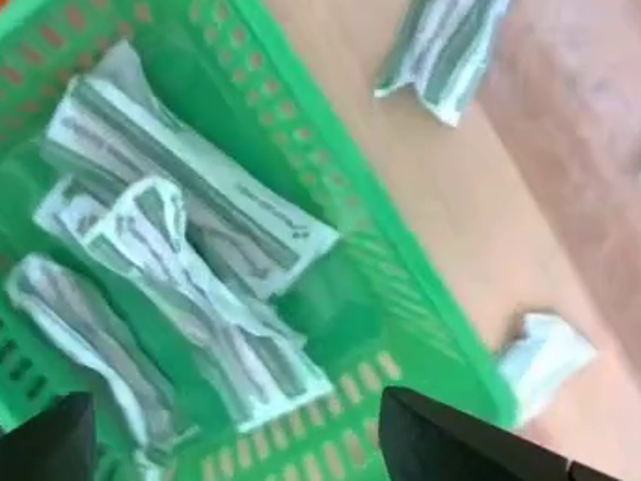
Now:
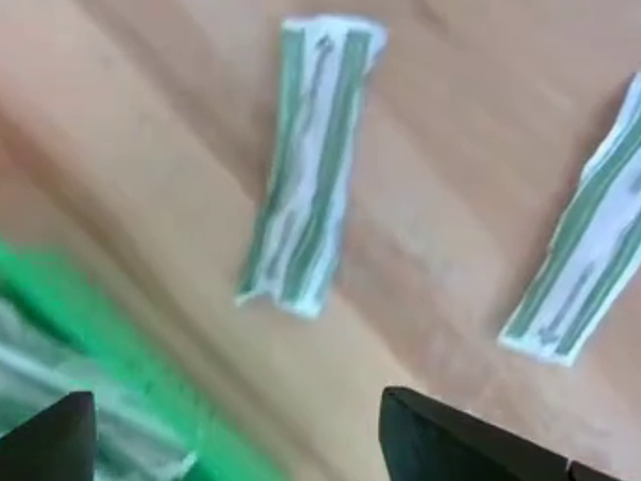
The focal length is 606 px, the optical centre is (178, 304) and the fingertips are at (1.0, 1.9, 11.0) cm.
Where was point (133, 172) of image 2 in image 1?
out of view
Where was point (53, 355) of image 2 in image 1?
[171, 123]
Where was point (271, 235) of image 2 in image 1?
[428, 19]
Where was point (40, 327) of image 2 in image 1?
[159, 94]
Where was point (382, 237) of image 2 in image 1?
[537, 44]
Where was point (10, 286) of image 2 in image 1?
[141, 30]
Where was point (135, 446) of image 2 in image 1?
[238, 250]
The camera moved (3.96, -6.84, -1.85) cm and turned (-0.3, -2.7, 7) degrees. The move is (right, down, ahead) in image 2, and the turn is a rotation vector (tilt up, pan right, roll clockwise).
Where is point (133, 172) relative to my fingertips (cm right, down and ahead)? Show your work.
In image 1: out of view, so can't triangulate
Estimated depth: about 18.5 cm
Right of the camera = (x - centre x) * depth / focal length = (133 - 178) * 18.5 / 606 = -1.4 cm
Down from the camera = (y - centre y) * depth / focal length = (172 - 304) * 18.5 / 606 = -4.0 cm
From the fingertips = (right, down, depth) - fingertips = (-1.4, -4.0, 18.5) - (1.0, 1.9, 11.0) = (-2.4, -5.9, 7.5) cm
Between the fingers? no
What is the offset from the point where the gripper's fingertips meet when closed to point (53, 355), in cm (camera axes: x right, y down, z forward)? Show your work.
In image 1: (171, 123)
Lens distortion: small
Corrected for the turn = (171, 123) rotated by (0.3, 2.7, -7) degrees = (177, 120)
Disparity in y = 120 - 355 = -235 px
Pixels from centre = 120 - 304 = -184 px
Depth = (focal length * move down - pixels from centre * move ahead) / disparity = (606 * (-6.84) - (-184) * (-1.85)) / (-235) = (-4145.04 - 340.4) / (-235) = -4485.44 / (-235) = 19.1 cm
Right of the camera = (x - centre x) * depth / focal length = (53 - 178) * 19.1 / 606 = -3.9 cm
Down from the camera = (y - centre y) * depth / focal length = (355 - 304) * 19.1 / 606 = 1.6 cm
From the fingertips = (right, down, depth) - fingertips = (-3.9, 1.6, 19.1) - (1.0, 1.9, 11.0) = (-4.9, -0.3, 8.1) cm
Between the fingers? no
